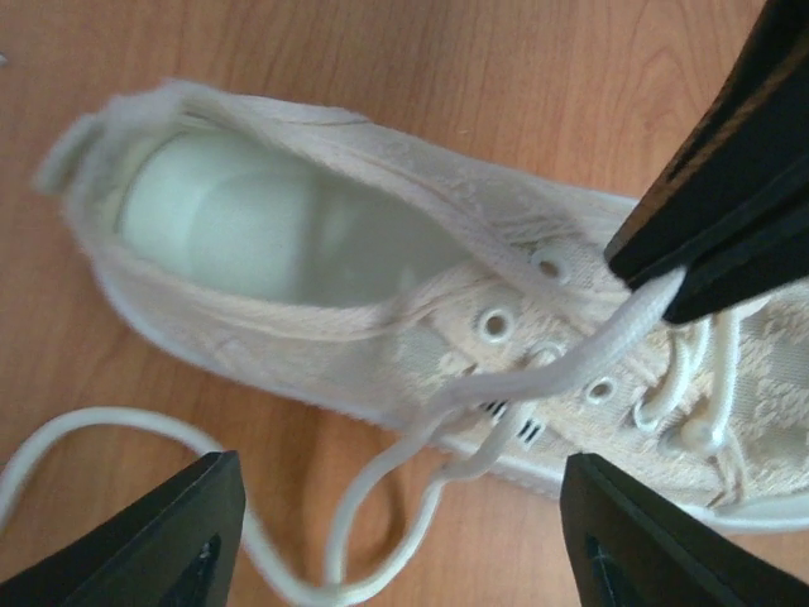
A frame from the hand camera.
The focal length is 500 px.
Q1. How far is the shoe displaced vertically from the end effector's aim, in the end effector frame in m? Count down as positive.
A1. -0.032

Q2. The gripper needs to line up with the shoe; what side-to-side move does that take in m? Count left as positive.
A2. -0.011

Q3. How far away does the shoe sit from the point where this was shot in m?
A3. 0.103

